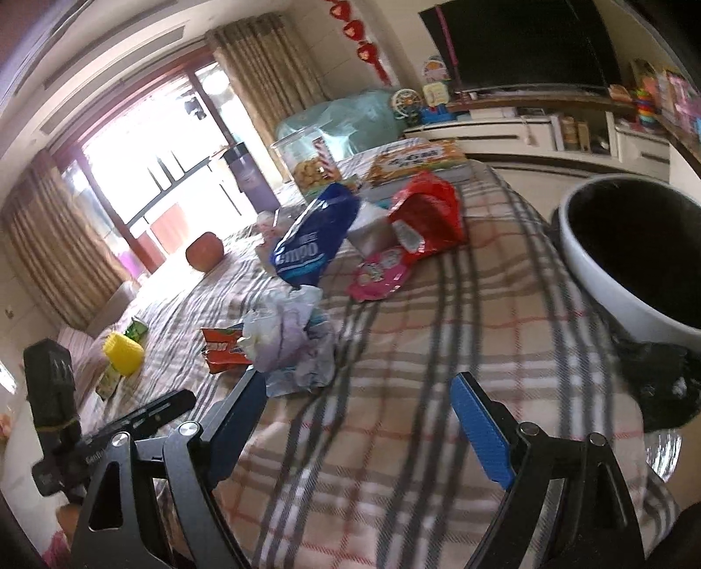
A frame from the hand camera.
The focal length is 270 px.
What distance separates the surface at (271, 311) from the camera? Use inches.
Looks like 7.0 inches.

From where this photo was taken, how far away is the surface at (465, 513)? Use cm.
8.4 centimeters or so.

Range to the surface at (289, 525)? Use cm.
10.7 centimeters or so.

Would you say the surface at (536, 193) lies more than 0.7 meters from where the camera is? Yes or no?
yes

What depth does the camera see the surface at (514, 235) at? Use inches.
That's 6.9 inches.

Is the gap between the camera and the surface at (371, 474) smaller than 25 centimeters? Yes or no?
yes

